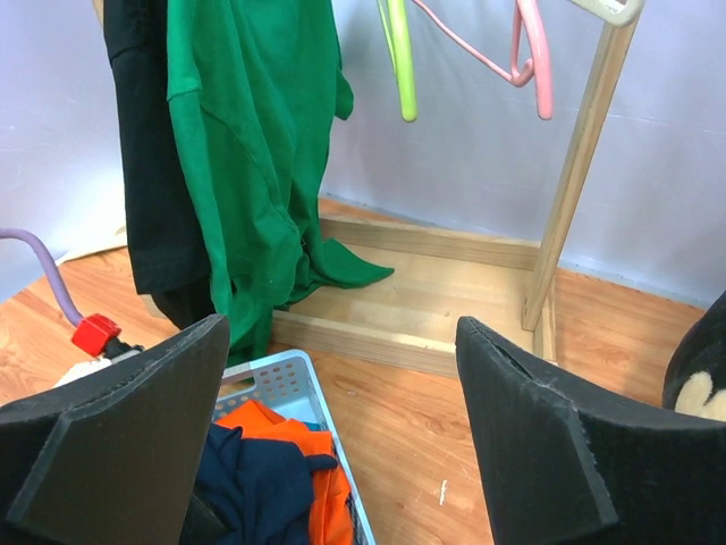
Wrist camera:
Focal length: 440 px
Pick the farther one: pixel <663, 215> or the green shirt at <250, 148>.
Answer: That's pixel <663, 215>.
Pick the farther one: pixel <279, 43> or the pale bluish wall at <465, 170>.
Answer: That's the pale bluish wall at <465, 170>.
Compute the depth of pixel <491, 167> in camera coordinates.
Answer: I'd say 69.7 centimetres.
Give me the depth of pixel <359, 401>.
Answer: 54.5 centimetres or so.
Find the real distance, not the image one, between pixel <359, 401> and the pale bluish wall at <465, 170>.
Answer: Approximately 41.0 centimetres.
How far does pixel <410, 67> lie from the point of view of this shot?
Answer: Depth: 28.1 centimetres.
